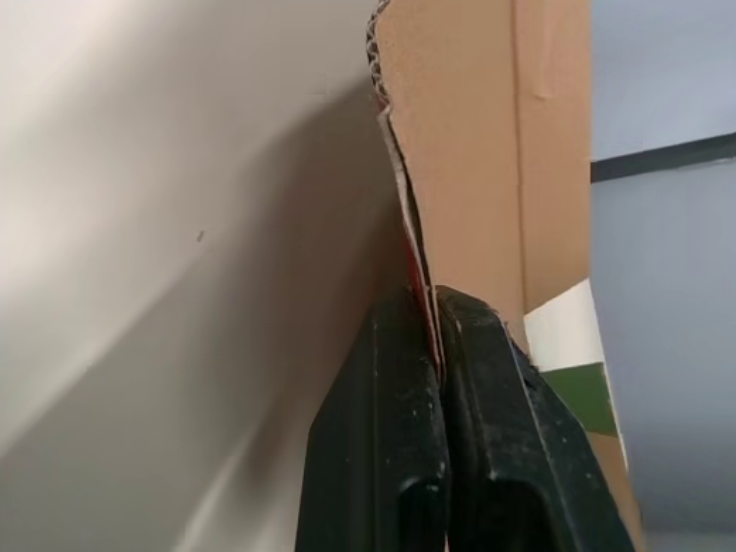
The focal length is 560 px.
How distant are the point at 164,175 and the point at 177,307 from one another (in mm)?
23

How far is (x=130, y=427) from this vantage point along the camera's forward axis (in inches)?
3.34

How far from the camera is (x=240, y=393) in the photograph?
4.07 inches

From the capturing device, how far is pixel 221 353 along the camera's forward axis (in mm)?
101

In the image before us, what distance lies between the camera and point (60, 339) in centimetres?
7.8

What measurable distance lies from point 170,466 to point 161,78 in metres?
0.066

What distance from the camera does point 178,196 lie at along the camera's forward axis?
98mm

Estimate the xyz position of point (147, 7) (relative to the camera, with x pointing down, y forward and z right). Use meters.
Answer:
(-0.048, 0.099, -0.040)

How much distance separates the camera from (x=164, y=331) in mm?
92

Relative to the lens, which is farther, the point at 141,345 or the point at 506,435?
the point at 141,345

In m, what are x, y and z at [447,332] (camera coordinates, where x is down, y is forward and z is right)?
(0.008, 0.075, 0.011)

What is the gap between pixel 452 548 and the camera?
0.210 ft

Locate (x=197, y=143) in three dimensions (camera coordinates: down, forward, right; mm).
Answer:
(-25, 104, -32)

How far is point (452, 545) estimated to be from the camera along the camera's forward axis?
0.064 metres

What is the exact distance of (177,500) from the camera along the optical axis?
0.291ft

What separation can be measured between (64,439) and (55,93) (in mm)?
49

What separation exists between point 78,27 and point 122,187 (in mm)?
26

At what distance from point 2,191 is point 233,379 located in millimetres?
48

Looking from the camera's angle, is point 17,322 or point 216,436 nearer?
point 17,322
